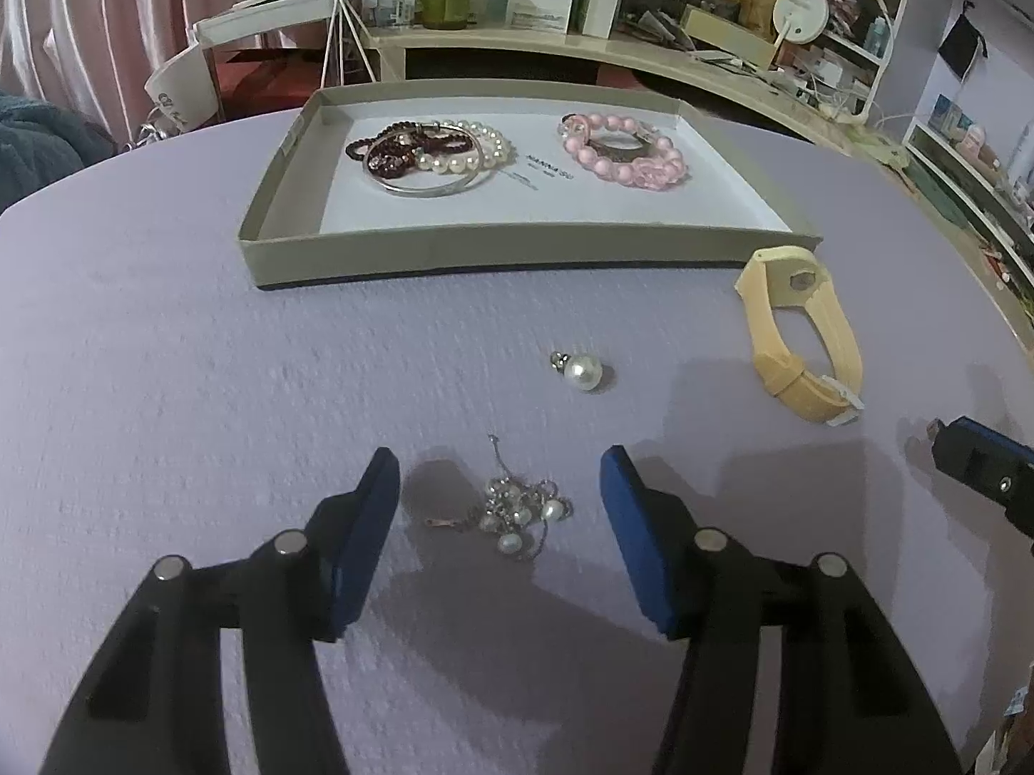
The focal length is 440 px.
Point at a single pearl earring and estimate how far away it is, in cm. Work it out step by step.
Position in the image: (580, 371)
Opposite edges: (551, 367), (603, 375)
Apparent span = √((603 - 551)² + (375 - 367)²) = 53 px
Physical span ≈ 1.9 cm
Depth = focal length × physical span / apparent span = 440 × 1.9 / 53 = 15.8 cm
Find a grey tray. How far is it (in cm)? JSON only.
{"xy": [504, 242], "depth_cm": 17.4}
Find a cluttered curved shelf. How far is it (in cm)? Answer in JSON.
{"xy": [575, 38], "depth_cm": 59.7}
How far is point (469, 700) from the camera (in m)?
0.090
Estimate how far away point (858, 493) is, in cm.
13.3
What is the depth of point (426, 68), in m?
0.575
